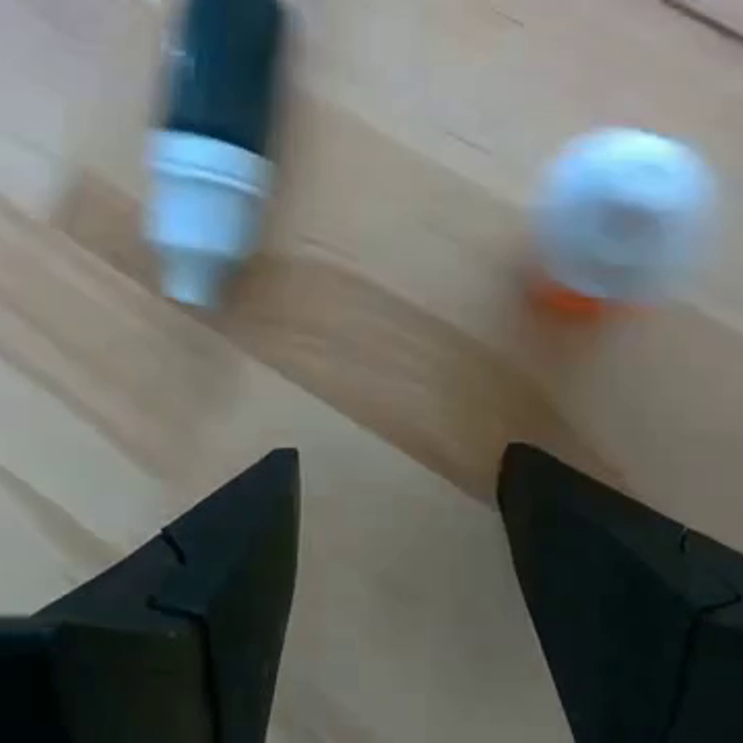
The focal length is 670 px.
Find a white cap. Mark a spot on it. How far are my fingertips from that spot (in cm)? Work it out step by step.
Where the fingertips would meet: pixel (420, 485), depth ≈ 10.9 cm
White cap: pixel (209, 176), depth ≈ 9.9 cm
Ahead = object depth − fingertip depth = 9.9 − 10.9 = -1.0 cm
Right of the fingertips ≈ -3.2 cm
Down from the fingertips ≈ -4.7 cm
Straight-line distance = √(ahead² + right² + down²) = √((-1.0)² + (-3.2)² + (-4.7)²) = 5.8 cm
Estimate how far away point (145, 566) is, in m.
0.066
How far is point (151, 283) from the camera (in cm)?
11.0
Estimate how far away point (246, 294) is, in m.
0.108
